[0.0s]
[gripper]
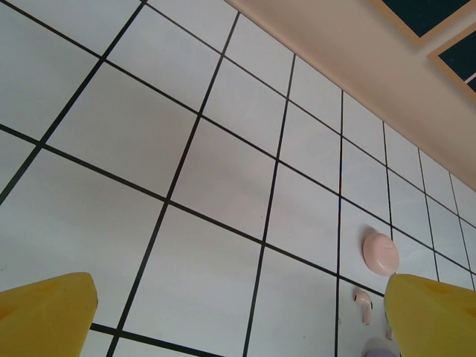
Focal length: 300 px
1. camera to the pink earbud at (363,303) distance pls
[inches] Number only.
12.2
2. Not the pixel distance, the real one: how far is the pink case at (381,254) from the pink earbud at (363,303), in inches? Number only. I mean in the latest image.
2.5
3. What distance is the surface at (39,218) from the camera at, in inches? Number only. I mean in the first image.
7.6
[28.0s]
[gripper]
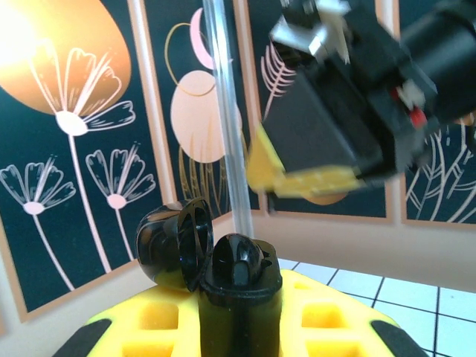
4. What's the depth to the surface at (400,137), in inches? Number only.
4.9
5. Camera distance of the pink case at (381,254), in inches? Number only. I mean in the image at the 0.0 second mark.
13.3
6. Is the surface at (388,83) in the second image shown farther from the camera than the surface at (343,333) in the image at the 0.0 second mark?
No.
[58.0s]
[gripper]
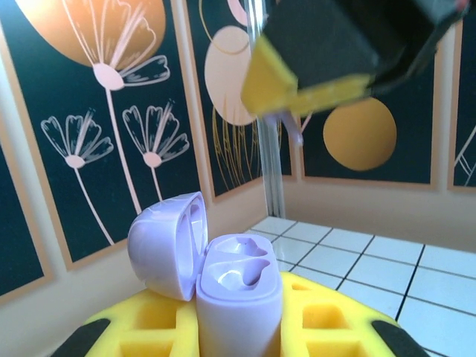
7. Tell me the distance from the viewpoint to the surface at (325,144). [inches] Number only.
30.7
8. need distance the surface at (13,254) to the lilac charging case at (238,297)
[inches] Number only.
19.6
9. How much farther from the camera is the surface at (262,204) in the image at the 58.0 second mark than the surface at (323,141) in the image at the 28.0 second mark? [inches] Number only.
29.7
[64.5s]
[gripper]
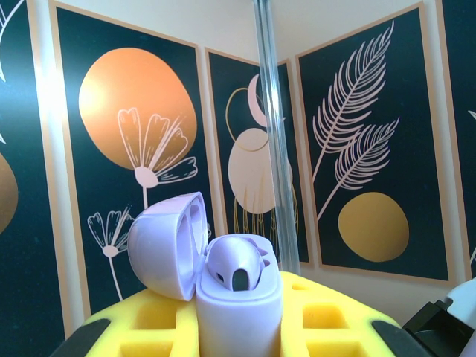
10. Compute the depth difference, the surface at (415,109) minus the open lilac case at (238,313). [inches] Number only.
23.7
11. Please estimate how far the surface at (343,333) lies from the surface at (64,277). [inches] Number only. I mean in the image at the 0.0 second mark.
11.3
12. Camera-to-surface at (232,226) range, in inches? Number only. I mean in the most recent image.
30.8
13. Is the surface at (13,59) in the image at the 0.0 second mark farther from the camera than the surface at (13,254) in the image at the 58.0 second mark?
No.
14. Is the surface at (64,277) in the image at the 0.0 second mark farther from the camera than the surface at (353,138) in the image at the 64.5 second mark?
No.
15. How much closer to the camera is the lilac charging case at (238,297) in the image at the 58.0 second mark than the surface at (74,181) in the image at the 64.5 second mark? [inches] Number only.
17.8
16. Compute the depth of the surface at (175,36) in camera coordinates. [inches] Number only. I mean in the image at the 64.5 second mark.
27.3
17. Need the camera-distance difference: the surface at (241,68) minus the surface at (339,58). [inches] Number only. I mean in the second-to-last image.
26.0
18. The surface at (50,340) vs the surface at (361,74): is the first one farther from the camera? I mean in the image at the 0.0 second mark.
No.
